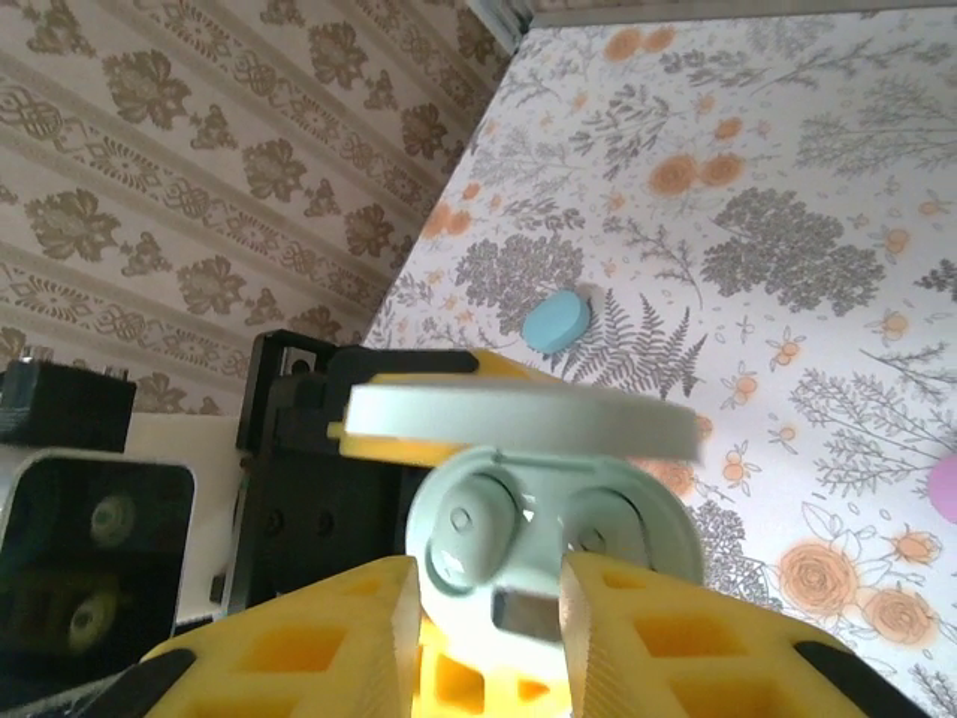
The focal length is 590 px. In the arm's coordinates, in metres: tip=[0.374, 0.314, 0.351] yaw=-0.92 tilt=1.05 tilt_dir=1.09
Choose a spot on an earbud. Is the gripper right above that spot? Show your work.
Earbud: at (473, 530)
Spot straight below the gripper: (541, 587)
Offset right in the image ≈ -0.009 m
Offset up in the image ≈ 0.011 m
Image right, in the arm's axes = (cos(yaw), sin(yaw)) = (cos(-0.92), sin(-0.92)) = (0.606, -0.796)
Image up, in the arm's axes = (-sin(yaw), cos(yaw)) = (0.796, 0.606)
Move = offset right * image right + offset up * image up = -0.009 * (0.606, -0.796) + 0.011 * (0.796, 0.606) = (0.003, 0.014) m
New position = tip + move = (0.374, 0.314) + (0.003, 0.014) = (0.377, 0.328) m
Length of the move = sqrt(0.003^2 + 0.014^2) = 0.014 m
Lined up (within 0.02 m)? 0.014 < 0.02, so yes
